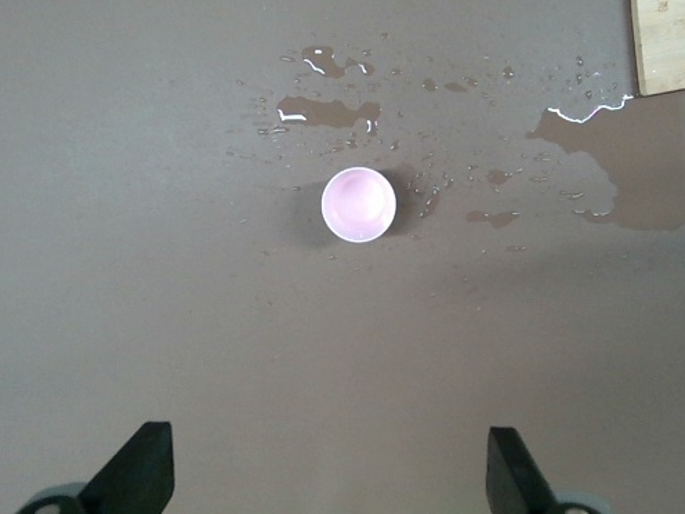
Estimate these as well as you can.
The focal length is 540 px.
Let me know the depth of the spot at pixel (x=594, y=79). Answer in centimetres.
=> 58.9 cm
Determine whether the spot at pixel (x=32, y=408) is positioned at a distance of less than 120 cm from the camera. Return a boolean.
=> true
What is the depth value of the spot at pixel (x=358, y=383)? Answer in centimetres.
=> 67.4 cm
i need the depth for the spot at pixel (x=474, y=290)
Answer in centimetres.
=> 64.3 cm
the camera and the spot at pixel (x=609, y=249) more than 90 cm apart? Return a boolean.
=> false
